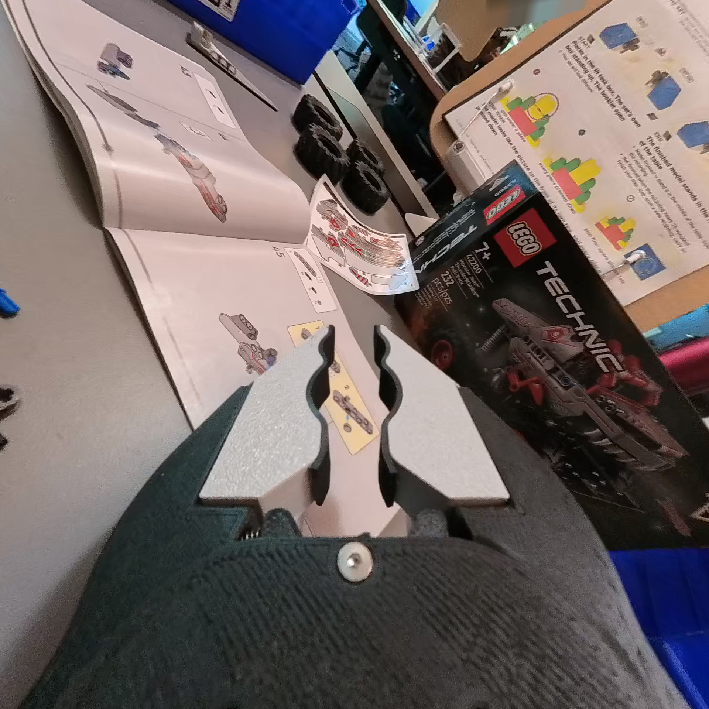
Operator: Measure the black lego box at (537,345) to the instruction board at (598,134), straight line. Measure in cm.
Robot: 26.4 cm
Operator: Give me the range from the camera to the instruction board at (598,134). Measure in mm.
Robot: 309 mm
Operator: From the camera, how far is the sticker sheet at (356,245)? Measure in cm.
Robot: 29.7 cm
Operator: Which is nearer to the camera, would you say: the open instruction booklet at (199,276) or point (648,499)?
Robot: the open instruction booklet at (199,276)
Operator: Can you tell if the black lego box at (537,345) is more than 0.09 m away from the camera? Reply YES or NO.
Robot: YES
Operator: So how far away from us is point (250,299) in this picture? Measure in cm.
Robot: 17.5 cm
